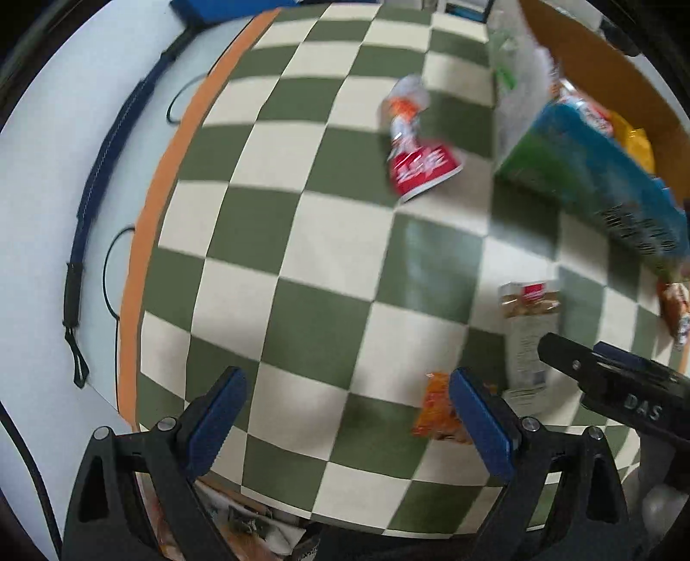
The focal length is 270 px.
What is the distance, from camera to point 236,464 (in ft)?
0.707

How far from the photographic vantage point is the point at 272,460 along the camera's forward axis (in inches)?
8.27

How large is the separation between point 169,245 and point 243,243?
0.097 m

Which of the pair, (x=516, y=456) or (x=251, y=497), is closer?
(x=516, y=456)

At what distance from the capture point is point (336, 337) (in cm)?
20.4

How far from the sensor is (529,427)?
0.205 feet

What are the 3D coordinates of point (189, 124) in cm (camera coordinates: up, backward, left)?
(20.8, -23.4, 19.3)

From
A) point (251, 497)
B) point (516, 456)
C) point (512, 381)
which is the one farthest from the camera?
point (251, 497)

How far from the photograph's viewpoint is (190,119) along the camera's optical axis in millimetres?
234

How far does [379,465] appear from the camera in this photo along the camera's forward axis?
197 millimetres

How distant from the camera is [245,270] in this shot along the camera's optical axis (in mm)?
216

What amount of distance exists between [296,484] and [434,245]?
9.98 inches

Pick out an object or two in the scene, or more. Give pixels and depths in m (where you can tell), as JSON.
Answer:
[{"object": "dark blue strap", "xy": [107, 144]}, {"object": "table", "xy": [302, 242], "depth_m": 0.210}, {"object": "pale floor", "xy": [39, 207]}]

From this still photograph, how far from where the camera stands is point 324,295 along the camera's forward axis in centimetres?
20.6

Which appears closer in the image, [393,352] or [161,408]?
[393,352]

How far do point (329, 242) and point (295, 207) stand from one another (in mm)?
44

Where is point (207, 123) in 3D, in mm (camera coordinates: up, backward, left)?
(196, -229, 161)

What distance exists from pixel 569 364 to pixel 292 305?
19.9 cm
